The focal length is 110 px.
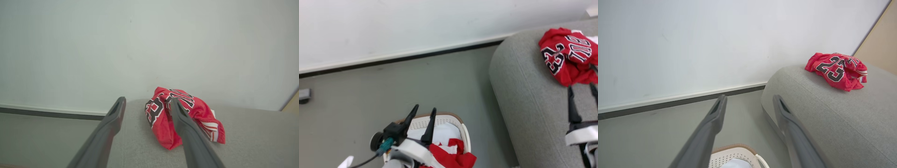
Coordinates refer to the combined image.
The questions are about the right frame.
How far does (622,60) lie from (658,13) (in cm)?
22.6

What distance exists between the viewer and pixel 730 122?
62.3 cm

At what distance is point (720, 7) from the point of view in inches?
17.73

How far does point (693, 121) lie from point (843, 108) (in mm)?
634

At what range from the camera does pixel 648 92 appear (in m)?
0.518

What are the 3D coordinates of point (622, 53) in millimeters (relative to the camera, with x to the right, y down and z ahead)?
(-459, -131, 387)

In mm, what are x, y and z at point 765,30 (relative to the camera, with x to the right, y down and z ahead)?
(91, -315, 607)

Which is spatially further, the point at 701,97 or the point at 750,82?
the point at 750,82

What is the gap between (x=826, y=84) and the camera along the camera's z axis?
41.9cm

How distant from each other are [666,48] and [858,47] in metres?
1.869

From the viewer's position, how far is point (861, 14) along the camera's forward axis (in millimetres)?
913

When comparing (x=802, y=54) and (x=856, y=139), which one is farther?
(x=802, y=54)

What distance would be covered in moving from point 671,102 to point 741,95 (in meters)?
0.420

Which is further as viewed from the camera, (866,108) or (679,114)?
(679,114)

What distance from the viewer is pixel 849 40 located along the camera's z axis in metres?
1.088

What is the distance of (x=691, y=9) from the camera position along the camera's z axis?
1.345 ft

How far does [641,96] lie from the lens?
51.3 centimetres
